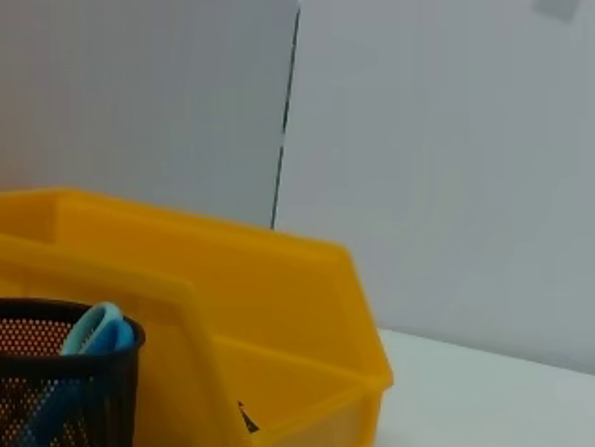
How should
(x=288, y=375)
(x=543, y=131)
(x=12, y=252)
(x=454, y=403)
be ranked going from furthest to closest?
(x=543, y=131) → (x=454, y=403) → (x=288, y=375) → (x=12, y=252)

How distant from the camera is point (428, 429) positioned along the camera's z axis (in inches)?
27.01

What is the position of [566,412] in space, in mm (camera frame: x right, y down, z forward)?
(177, 126, 753)

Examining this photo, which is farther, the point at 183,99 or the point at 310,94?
the point at 310,94

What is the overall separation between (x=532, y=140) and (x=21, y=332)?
1.686 feet

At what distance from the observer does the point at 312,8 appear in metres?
0.916

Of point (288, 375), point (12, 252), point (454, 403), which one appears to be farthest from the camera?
point (454, 403)

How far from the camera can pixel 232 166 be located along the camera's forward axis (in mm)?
863

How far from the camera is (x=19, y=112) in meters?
0.618

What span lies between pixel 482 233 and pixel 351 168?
0.117 meters

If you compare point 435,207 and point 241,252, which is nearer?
point 241,252

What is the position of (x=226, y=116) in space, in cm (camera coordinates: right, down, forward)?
(-5.2, -7.9, 83.8)

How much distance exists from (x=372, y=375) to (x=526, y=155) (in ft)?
1.191

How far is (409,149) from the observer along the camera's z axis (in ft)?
2.956

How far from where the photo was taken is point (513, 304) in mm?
884

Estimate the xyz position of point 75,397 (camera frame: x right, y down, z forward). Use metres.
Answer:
(-0.077, 0.061, 0.390)

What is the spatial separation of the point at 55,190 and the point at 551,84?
0.399 m

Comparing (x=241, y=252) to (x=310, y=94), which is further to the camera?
(x=310, y=94)

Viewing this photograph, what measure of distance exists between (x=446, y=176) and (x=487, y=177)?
32 mm

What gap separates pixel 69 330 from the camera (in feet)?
1.493

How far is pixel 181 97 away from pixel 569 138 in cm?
29.2

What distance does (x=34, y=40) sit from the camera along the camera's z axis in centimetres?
62.0

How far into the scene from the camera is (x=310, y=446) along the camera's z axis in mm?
493
